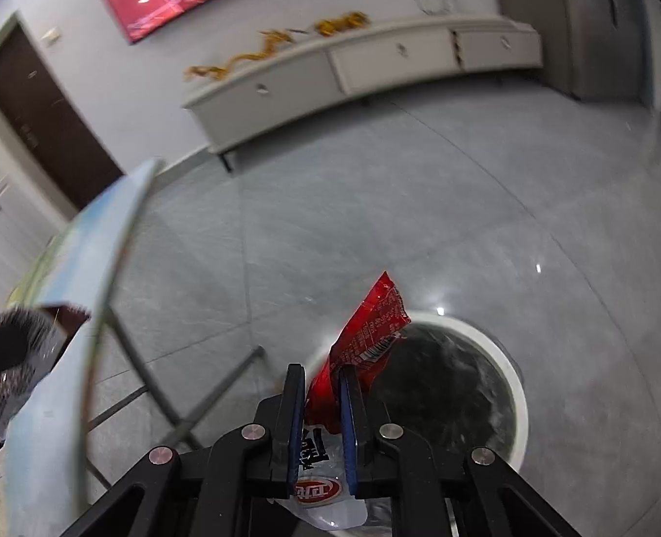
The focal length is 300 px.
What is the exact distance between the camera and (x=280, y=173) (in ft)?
3.696

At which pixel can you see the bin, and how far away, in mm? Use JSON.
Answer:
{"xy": [516, 394], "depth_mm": 223}

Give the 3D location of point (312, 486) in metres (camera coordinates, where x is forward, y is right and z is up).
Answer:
(0.100, -0.007, -0.089)

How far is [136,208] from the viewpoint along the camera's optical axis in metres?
0.256

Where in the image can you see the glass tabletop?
(119, 237)

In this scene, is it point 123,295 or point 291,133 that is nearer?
point 123,295

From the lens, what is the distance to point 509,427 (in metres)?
0.211

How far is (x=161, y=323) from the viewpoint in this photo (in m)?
0.818

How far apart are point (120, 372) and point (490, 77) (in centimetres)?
221.9

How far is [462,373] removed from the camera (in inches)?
10.84

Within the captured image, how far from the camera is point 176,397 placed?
63.2 centimetres

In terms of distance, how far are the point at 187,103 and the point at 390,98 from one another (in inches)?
37.39

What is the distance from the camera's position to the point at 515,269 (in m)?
0.585

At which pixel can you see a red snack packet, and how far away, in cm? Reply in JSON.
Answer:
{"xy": [375, 324], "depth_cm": 13.0}

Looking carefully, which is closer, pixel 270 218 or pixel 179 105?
pixel 270 218

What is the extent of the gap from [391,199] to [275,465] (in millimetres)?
836

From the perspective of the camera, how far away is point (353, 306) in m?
0.652

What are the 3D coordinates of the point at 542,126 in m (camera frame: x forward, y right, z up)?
(0.906, 0.870, 0.606)

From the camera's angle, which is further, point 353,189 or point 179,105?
point 179,105

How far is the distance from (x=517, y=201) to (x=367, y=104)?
94.2cm
